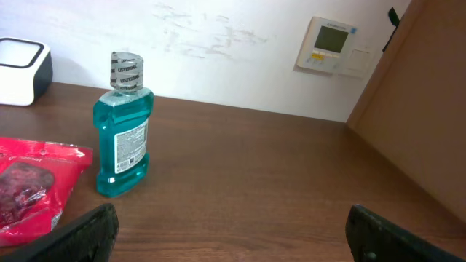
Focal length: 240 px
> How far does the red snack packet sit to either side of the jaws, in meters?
left: 0.216
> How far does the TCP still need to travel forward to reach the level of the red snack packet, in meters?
0.153
